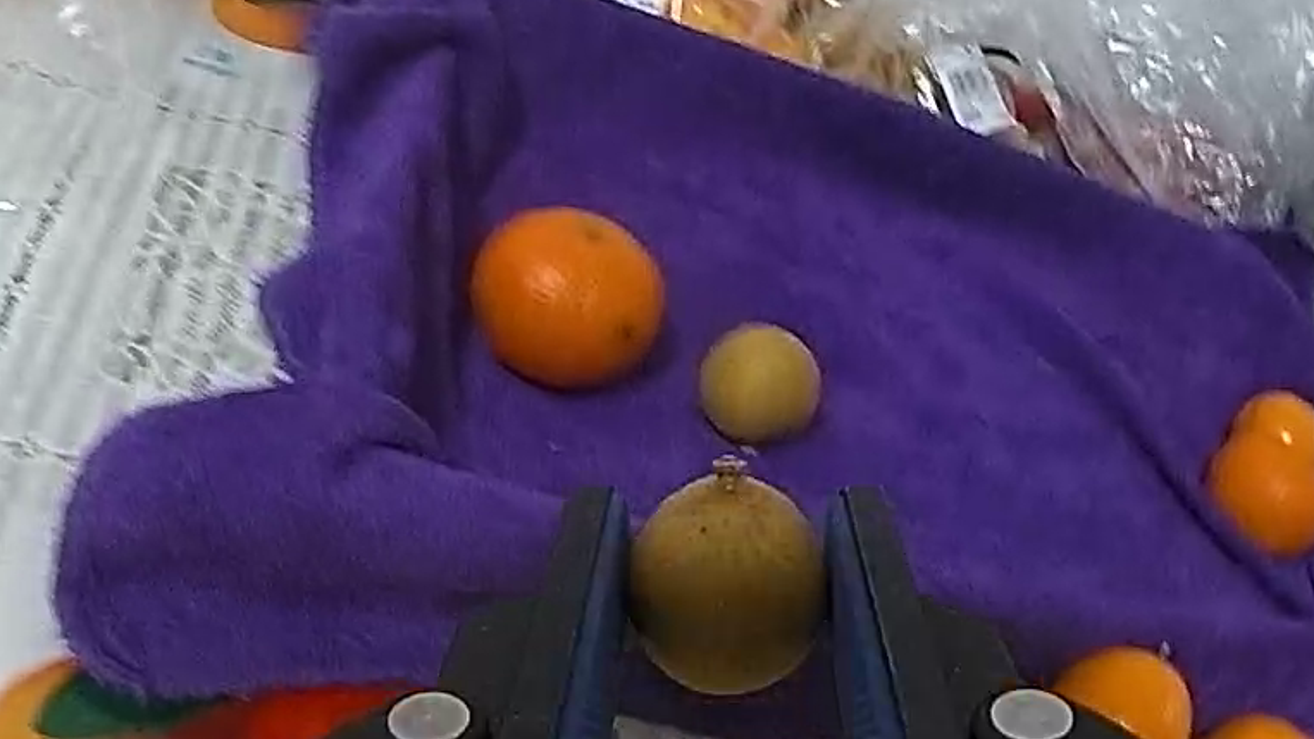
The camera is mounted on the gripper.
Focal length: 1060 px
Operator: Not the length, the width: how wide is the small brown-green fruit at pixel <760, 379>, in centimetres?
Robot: 2.8
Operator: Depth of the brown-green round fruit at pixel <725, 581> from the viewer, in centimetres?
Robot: 11.3
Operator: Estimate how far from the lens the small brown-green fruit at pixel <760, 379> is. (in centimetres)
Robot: 23.1
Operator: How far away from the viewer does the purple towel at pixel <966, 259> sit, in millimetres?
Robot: 351
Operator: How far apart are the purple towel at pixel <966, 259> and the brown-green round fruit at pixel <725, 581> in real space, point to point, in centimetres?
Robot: 25.4
